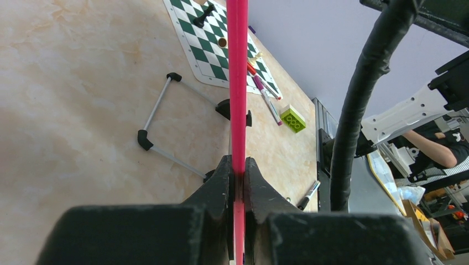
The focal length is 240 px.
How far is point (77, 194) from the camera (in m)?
0.207
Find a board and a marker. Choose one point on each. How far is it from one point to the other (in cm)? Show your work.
Board: at (207, 57), depth ≈ 49.6 cm
Marker: at (256, 77), depth ≈ 60.4 cm
Offset across the image ≈ 11.0 cm
Depth offset = 60.4 - 49.6 = 10.8 cm
Distance = √(offset across the image² + depth offset²) = √(11.0² + 10.8²) = 15.4 cm
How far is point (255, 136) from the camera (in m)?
0.473
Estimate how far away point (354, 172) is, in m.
0.814
